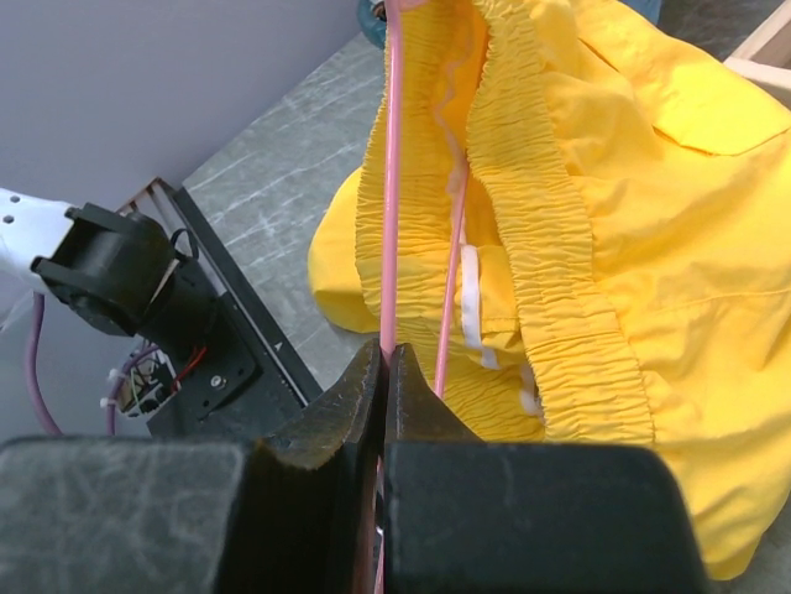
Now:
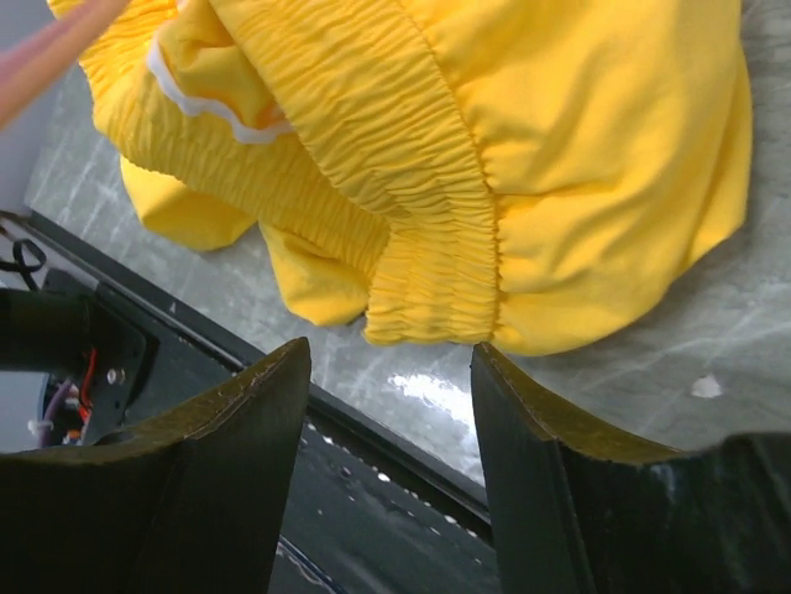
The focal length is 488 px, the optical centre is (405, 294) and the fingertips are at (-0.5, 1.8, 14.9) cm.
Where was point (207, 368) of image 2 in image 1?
[295, 416]
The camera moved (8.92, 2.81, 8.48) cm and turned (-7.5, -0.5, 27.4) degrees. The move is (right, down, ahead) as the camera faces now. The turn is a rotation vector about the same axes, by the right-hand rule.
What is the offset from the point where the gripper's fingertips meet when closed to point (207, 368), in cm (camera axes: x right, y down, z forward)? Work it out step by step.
Match in image 1: (295, 416)
Lens distortion: small
Without the rotation = (295, 416) rotated by (7.5, 0.5, -27.4) degrees = (354, 387)
Shift in x = 354 - 207 = 147 px
Pixels from centre = 354 - 405 = -51 px
Depth = (focal length * move right - pixels from centre * move ahead) / shift = (488 * 8.92 - (-51) * 8.48) / 147 = (4352.96 - (-432.48)) / 147 = 4785.44 / 147 = 32.6 cm
Right of the camera = (x - centre x) * depth / focal length = (207 - 405) * 32.6 / 488 = -13.2 cm
Down from the camera = (y - centre y) * depth / focal length = (368 - 294) * 32.6 / 488 = 4.9 cm
Offset = (right, down, depth) - fingertips = (-13.2, 4.9, 32.6) - (-0.5, 1.8, 14.9) = (-12.7, 3.1, 17.7) cm
Between the fingers? no
